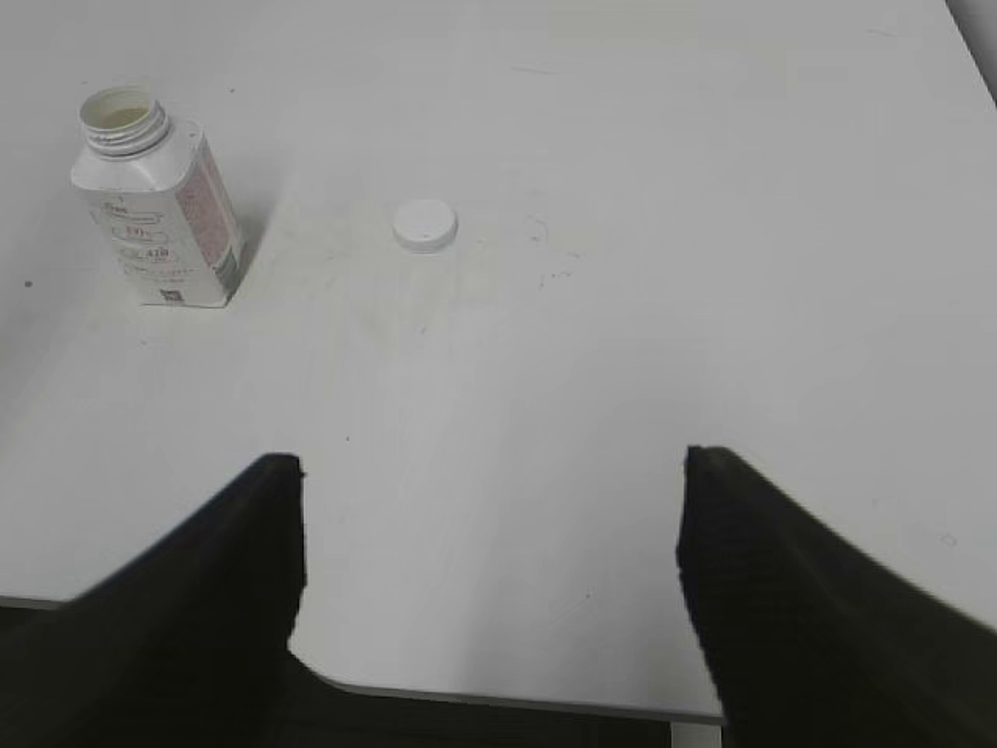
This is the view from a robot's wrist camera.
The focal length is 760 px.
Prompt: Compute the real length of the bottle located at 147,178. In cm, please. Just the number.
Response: 12.4

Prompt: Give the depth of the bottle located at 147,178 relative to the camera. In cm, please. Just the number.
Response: 37.2

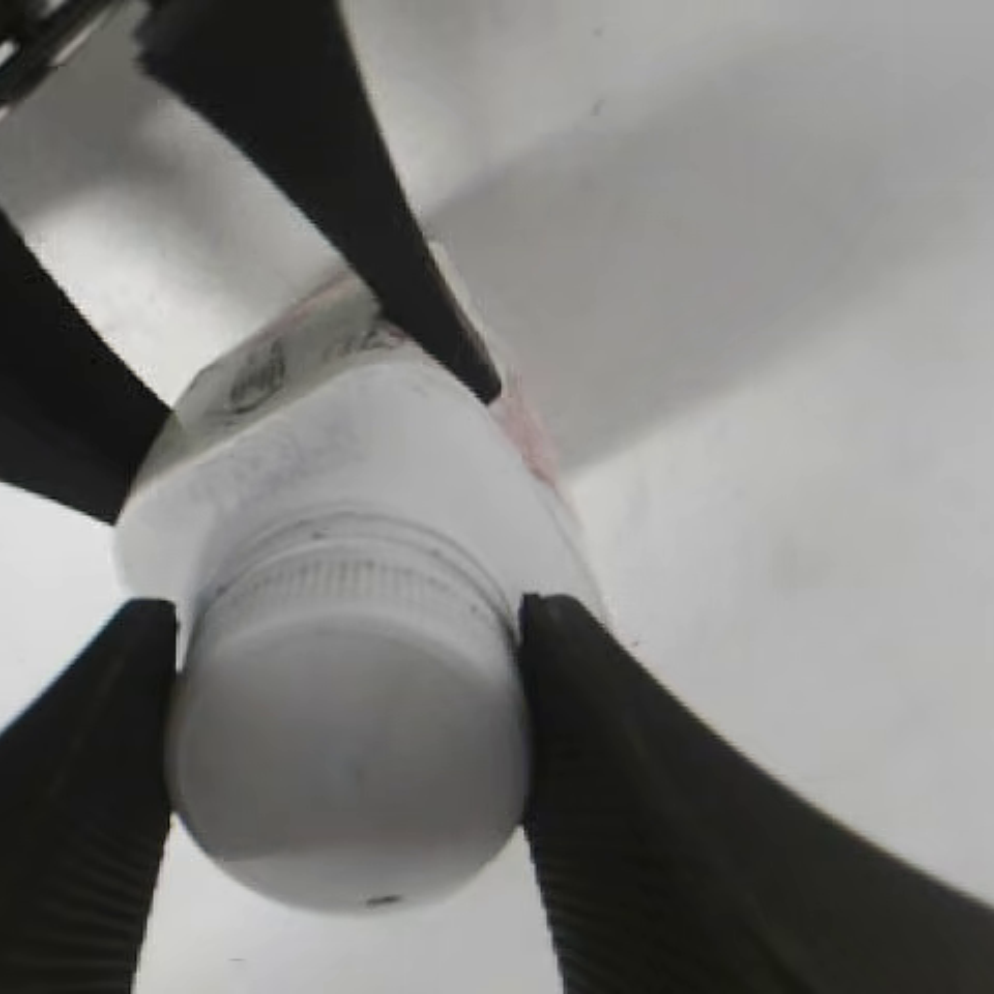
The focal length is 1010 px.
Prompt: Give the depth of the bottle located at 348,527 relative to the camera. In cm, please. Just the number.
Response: 11.3

